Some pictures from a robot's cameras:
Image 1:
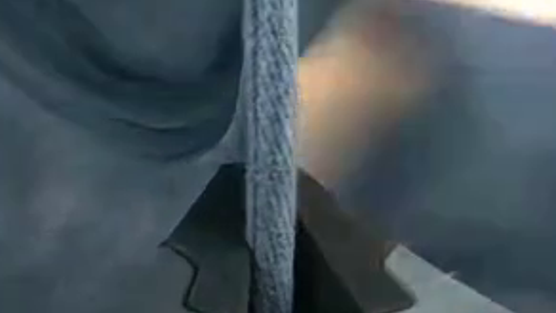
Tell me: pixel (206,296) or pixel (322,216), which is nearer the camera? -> pixel (206,296)
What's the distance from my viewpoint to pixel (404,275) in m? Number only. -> 0.070
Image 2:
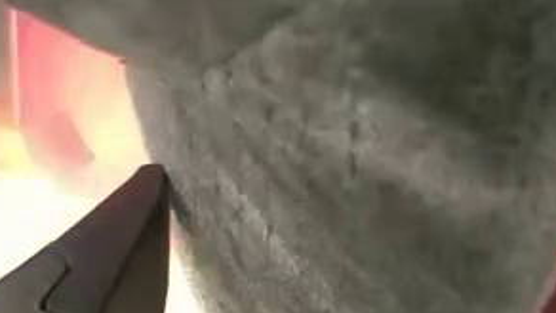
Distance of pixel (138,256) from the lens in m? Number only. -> 0.077
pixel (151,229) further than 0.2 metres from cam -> No.
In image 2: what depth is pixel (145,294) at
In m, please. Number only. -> 0.083
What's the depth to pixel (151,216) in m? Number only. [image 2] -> 0.085
